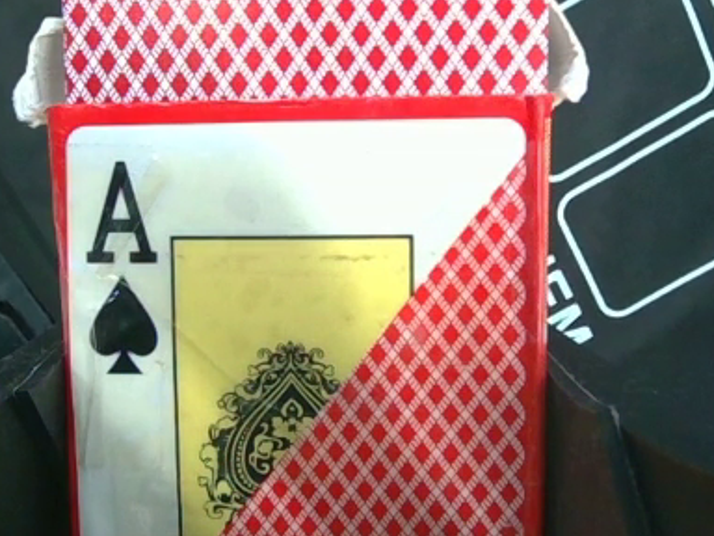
Can you tell how far the surface at (17, 501) is from the camera? 6.4 centimetres.
Measure how far the surface at (235, 188) and the surface at (687, 90) are from each other. 32.1 centimetres.
Depth of the surface at (683, 257) from the viewer? 39.7 centimetres.
